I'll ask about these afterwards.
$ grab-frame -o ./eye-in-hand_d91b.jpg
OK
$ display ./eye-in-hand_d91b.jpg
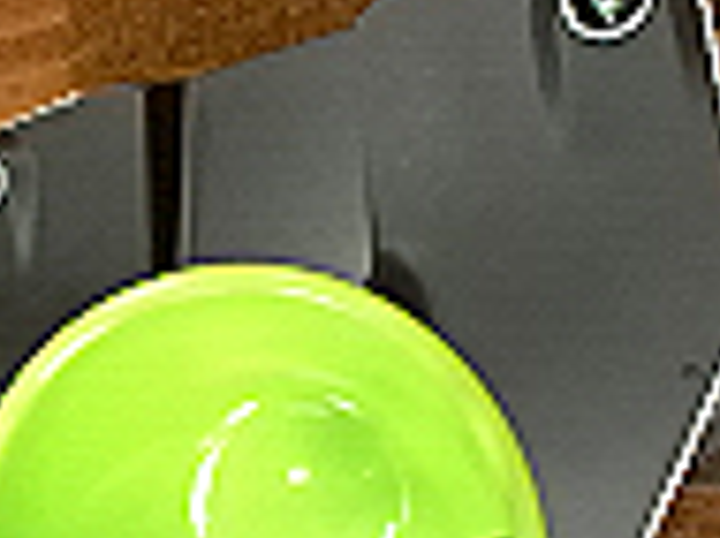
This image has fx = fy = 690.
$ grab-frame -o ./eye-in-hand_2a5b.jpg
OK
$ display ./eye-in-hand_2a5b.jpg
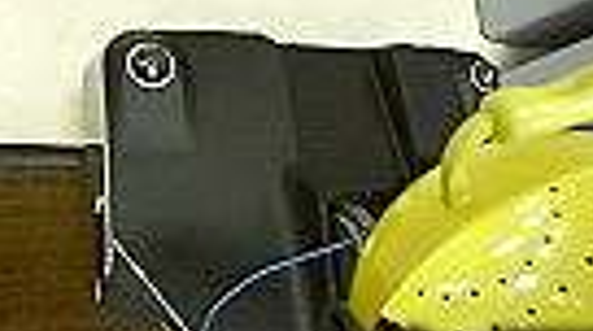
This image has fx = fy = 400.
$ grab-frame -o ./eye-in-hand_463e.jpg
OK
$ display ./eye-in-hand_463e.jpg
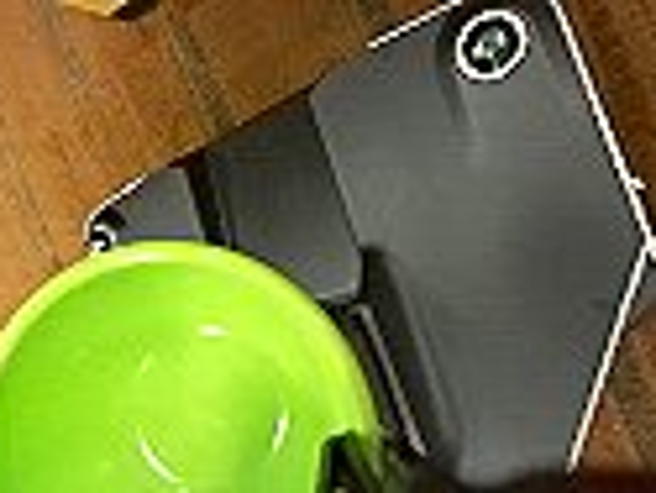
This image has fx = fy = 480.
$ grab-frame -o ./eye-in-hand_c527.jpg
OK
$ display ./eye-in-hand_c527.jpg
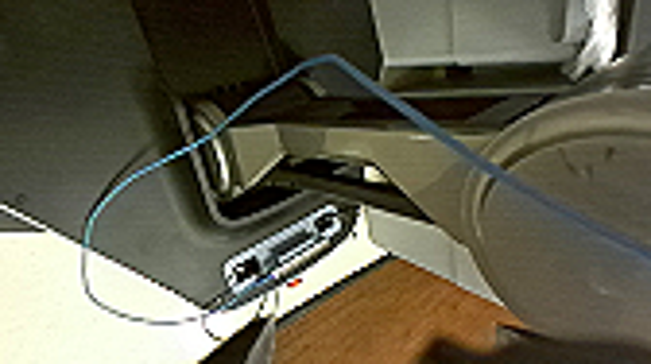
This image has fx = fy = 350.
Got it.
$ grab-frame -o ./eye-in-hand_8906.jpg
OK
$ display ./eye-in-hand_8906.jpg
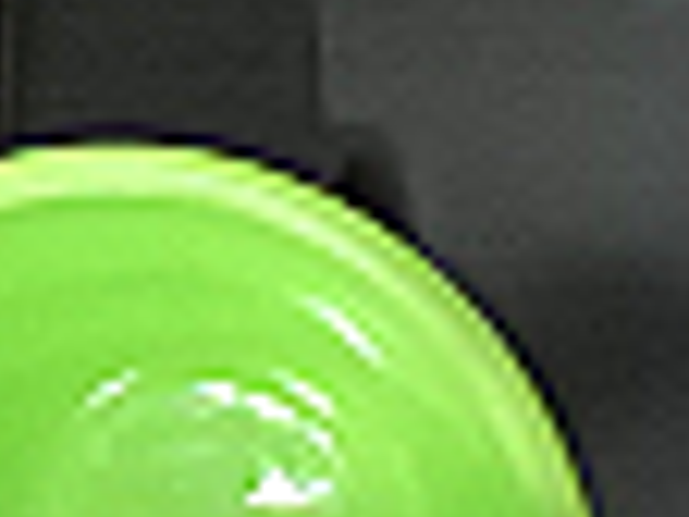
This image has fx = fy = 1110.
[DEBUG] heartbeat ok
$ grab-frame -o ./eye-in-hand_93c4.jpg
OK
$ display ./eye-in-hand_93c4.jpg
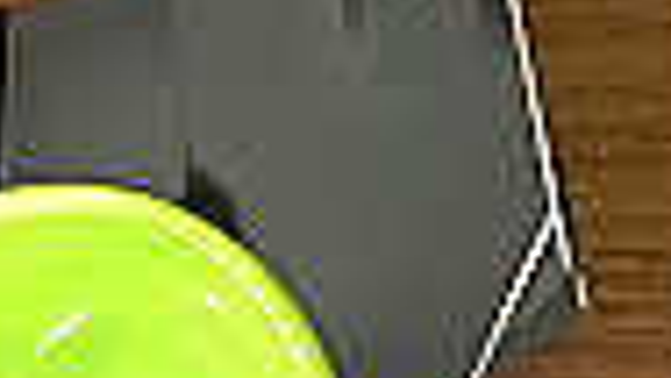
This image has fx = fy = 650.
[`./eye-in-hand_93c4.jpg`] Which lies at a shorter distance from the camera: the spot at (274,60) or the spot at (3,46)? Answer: the spot at (274,60)
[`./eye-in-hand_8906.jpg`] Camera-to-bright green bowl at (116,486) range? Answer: around 0.180 meters
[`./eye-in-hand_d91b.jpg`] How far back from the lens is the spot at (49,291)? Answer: around 0.610 meters
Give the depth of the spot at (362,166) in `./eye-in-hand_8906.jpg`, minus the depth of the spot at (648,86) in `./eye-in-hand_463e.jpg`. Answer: -0.174 meters
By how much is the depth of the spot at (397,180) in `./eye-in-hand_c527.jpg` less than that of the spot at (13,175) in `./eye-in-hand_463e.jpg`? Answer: 0.871 meters
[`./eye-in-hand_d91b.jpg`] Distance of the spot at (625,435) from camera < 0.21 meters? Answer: nope
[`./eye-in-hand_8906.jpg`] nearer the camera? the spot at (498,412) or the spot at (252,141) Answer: the spot at (498,412)
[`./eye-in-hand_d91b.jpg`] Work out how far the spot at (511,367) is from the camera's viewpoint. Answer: around 0.416 meters
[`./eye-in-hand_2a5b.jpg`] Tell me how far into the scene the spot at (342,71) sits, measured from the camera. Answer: around 0.630 meters
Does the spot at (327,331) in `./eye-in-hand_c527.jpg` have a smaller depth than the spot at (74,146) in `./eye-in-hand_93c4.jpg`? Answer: nope
